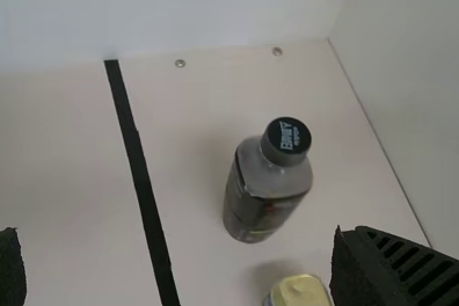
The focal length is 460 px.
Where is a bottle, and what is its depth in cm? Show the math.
Location: (263, 194)
Edge pixels: (231, 169), (308, 191)
Apparent size = √((308 − 231)² + (191 − 169)²) = 80 px
Real size ≈ 7.3 cm
Depth = focal length × real size / apparent size = 460 × 7.3 / 80 = 42.0 cm
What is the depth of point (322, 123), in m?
0.593
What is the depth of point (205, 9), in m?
0.565
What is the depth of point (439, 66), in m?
0.470
